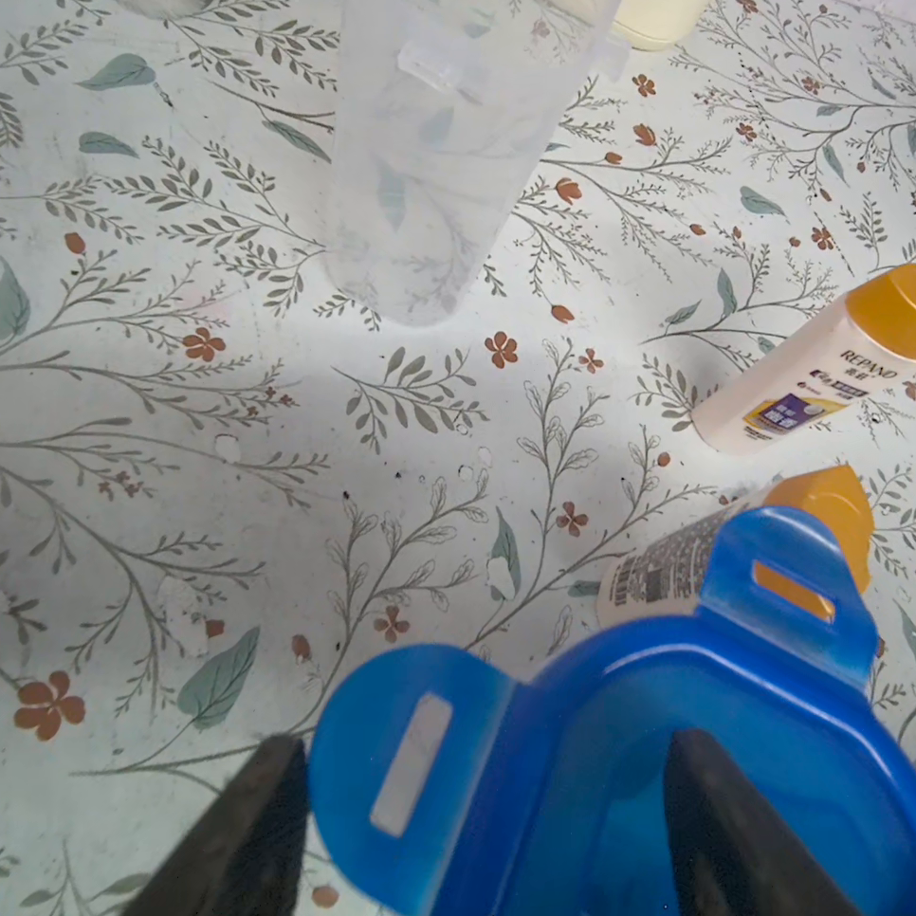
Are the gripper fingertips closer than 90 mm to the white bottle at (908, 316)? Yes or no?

no

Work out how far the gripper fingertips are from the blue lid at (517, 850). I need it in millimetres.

11 mm

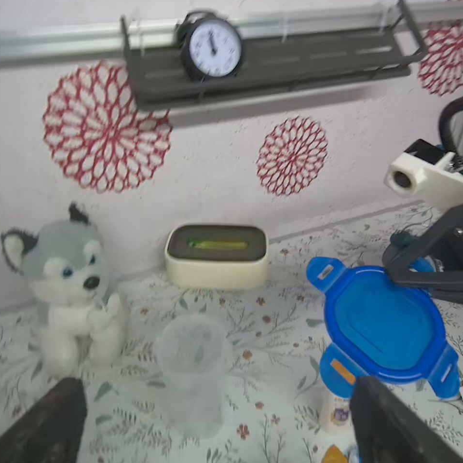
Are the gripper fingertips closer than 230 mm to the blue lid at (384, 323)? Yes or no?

yes

